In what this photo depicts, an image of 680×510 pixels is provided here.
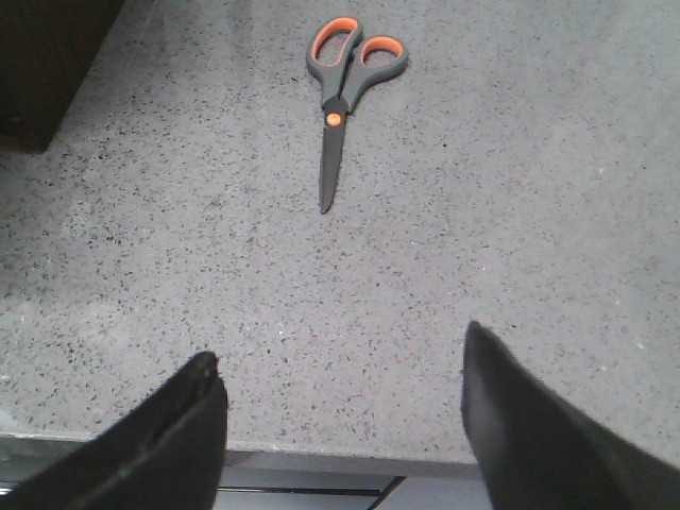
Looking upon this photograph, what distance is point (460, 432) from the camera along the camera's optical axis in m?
0.262

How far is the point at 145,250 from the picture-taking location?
0.302 metres

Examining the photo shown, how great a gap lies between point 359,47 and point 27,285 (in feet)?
0.951

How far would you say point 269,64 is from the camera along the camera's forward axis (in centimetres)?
40.9

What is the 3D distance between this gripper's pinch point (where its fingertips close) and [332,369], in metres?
0.160

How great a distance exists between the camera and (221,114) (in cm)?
37.1

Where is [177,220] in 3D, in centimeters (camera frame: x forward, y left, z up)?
(31.6, 9.6, 1.3)

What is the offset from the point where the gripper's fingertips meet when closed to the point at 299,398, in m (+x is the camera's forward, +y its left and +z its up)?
(0.146, 0.022, -0.046)

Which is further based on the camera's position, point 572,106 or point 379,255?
point 572,106

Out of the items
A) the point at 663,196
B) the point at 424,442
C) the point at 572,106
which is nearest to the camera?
the point at 424,442

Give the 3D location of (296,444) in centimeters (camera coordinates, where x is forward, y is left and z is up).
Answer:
(25.0, 1.9, -9.6)

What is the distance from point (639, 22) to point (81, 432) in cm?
56.4

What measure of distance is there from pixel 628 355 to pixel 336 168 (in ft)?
0.676

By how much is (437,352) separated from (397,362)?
0.023 meters

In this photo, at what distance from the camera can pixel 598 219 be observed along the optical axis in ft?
1.150

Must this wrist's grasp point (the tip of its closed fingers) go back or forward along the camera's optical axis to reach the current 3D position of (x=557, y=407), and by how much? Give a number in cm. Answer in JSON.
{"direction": "back", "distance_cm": 3.2}

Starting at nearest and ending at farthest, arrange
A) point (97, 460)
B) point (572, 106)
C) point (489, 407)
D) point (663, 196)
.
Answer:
point (97, 460), point (489, 407), point (663, 196), point (572, 106)

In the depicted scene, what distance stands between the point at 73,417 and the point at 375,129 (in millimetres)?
260

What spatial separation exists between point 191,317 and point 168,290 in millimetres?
21

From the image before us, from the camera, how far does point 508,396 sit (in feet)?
0.296

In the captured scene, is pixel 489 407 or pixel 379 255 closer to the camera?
pixel 489 407

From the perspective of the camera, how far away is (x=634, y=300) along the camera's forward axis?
31.6 cm

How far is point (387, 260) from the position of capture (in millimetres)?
315

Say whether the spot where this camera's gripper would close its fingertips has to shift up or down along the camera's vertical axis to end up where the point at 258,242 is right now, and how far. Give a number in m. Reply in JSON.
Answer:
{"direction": "up", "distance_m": 0.032}

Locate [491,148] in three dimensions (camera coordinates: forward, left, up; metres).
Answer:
(0.380, -0.112, 0.068)

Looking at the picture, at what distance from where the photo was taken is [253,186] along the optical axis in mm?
337
